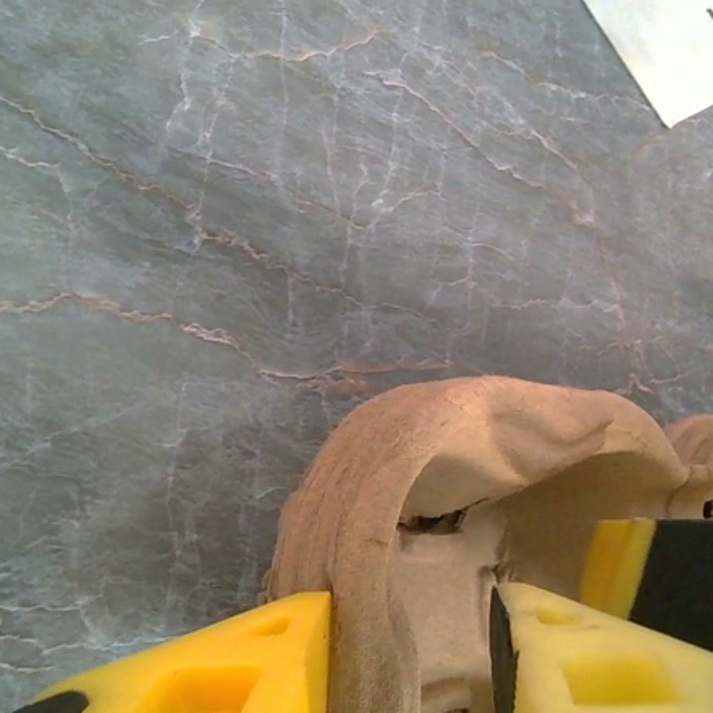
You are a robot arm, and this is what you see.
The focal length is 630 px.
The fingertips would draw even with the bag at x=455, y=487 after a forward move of 3.4 centimetres.
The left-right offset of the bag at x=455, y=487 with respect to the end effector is 0.7 centimetres right.
